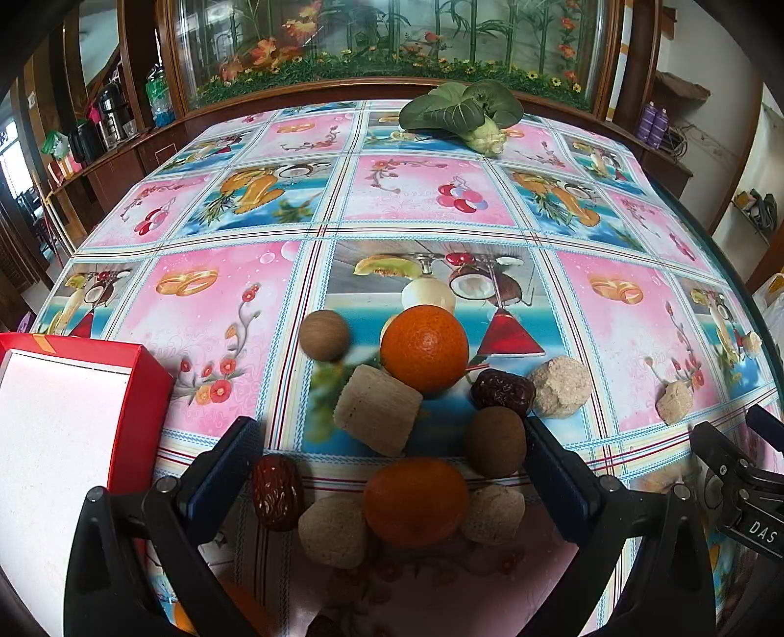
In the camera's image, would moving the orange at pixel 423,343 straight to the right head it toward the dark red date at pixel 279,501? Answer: no
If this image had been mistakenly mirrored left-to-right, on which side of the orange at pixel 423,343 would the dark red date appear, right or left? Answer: right
